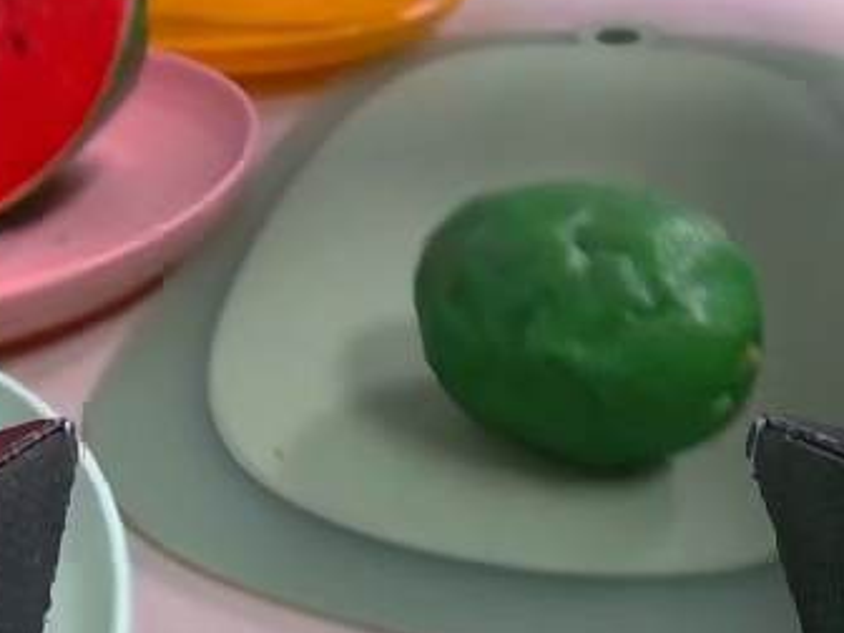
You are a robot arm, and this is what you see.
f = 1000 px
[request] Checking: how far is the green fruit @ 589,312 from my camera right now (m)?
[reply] 0.17 metres
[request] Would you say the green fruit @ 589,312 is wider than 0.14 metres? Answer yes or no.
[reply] no
